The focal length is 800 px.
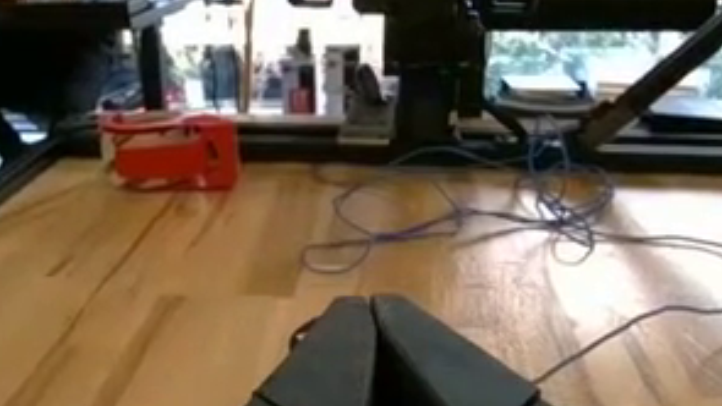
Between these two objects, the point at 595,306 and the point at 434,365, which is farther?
the point at 595,306

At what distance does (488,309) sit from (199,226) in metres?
0.248

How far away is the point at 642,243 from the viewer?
2.018ft

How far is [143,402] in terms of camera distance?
1.328 feet

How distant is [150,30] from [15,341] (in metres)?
2.262

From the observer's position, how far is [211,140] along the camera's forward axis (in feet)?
2.317

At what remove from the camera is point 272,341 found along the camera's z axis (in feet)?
1.534

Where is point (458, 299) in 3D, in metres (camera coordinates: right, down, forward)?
(0.062, 0.063, 0.524)

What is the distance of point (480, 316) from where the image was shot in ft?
1.651

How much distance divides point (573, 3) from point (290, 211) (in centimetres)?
68.1

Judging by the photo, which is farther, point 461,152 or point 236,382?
point 461,152

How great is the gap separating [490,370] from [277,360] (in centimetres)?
37.9

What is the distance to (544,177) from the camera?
29.99 inches

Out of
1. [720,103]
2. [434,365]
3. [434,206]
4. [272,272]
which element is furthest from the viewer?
[720,103]

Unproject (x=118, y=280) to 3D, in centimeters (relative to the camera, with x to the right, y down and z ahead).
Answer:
(-16.9, 5.4, 53.9)

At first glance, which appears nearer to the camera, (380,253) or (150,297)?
(150,297)

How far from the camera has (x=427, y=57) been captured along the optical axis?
72.7 centimetres

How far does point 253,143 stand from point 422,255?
28.4 cm

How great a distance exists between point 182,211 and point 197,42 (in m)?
2.346

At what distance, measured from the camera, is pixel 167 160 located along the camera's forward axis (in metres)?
0.706

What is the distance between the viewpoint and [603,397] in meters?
0.423

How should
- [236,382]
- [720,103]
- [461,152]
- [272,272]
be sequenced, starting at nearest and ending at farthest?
[236,382] < [272,272] < [461,152] < [720,103]

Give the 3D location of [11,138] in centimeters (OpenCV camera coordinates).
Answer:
(-124.2, -23.0, 269.2)
